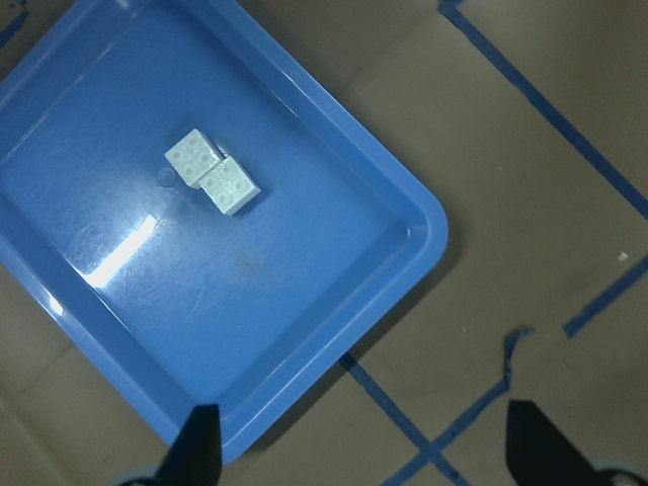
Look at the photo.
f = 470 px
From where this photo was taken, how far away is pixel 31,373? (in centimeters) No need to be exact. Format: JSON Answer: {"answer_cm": 38}
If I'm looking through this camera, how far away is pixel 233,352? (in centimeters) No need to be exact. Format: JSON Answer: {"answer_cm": 37}
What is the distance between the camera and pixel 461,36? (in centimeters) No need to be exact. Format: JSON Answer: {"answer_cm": 36}
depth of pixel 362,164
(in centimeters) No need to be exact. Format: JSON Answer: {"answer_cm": 35}
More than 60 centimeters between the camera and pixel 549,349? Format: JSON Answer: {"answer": false}
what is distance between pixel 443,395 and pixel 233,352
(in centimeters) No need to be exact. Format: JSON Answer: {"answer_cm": 16}
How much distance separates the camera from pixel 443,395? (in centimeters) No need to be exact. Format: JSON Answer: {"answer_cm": 35}
